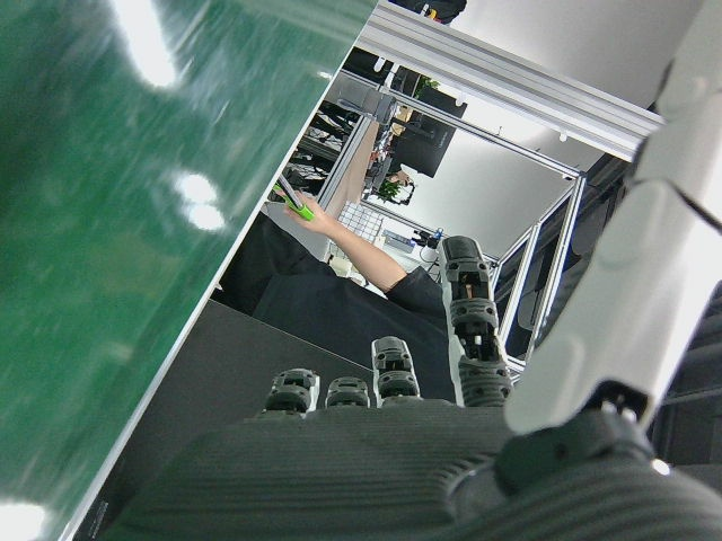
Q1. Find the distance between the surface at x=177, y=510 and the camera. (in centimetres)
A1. 8.0 cm.

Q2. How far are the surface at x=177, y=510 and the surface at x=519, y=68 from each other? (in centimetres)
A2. 64.2 cm.

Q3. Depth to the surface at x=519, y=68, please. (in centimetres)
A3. 61.7 cm.

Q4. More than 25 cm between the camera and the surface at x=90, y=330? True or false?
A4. False.

